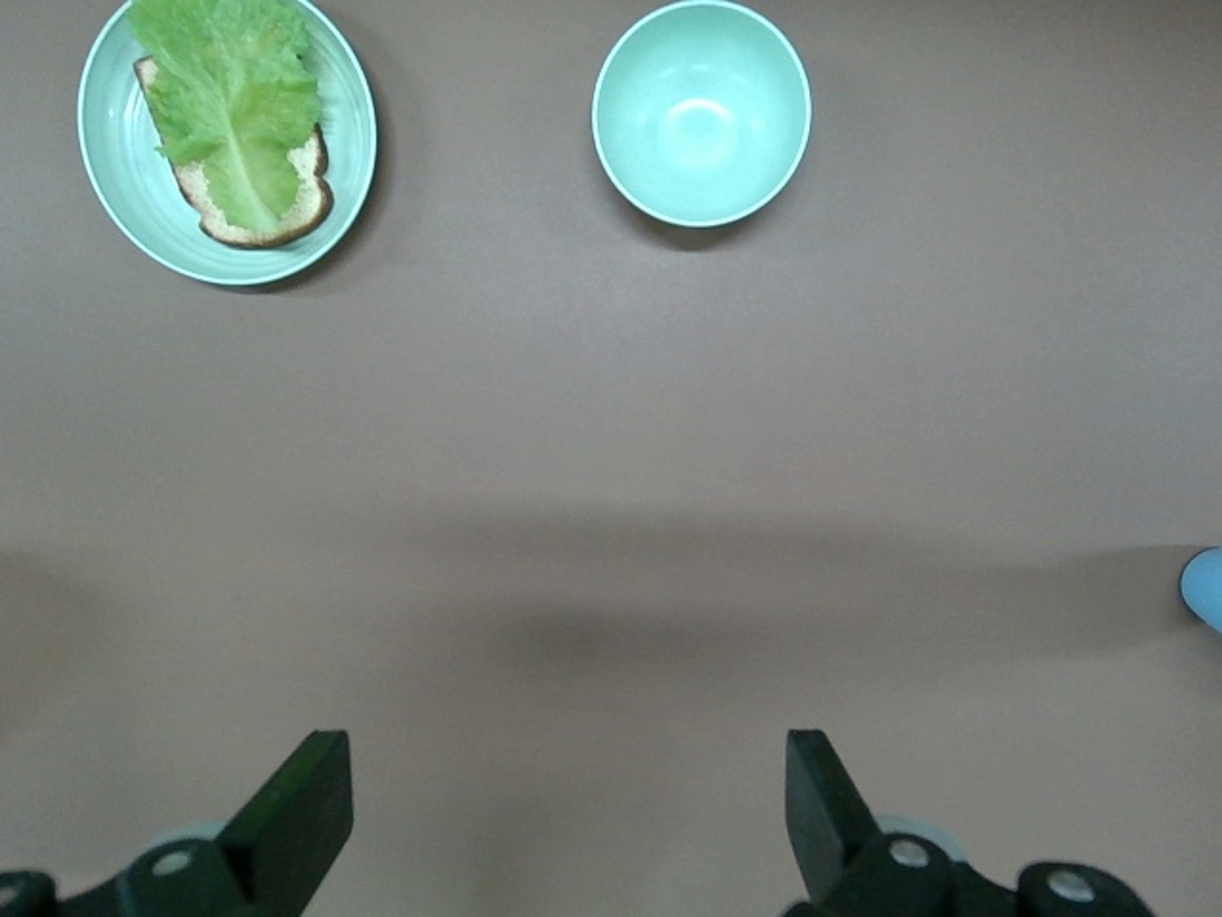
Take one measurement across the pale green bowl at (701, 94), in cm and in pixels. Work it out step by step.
Physical span ≈ 13.4 cm
Edge pixels: (624, 35), (778, 189)
Span in the image = √((778 - 624)² + (189 - 35)²) = 218 px
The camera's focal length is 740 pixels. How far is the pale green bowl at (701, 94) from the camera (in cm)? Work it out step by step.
Distance from the camera = focal length × physical span / span in the image = 740 × 13.4 / 218 = 45.5 cm
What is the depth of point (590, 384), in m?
0.536
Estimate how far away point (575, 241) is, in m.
0.521
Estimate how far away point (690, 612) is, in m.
0.559
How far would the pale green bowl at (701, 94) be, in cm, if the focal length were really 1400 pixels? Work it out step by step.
Distance from the camera = focal length × physical span / span in the image = 1400 × 13.4 / 218 = 86.1 cm
